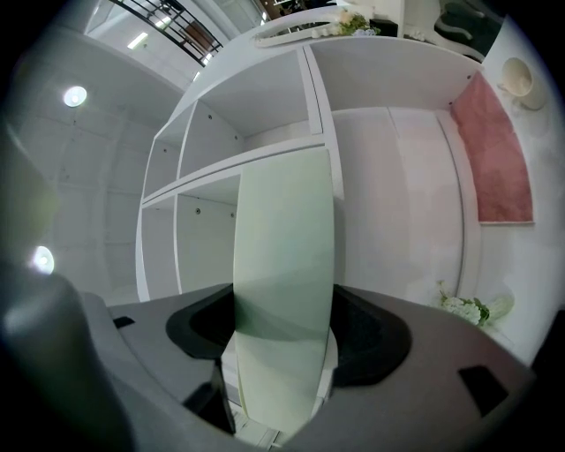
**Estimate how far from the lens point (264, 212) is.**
7.6 cm

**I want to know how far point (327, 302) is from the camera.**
6.7 cm

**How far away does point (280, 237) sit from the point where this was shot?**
7.3 cm

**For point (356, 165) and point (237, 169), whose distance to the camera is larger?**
point (356, 165)

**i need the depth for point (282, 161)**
7.6 cm

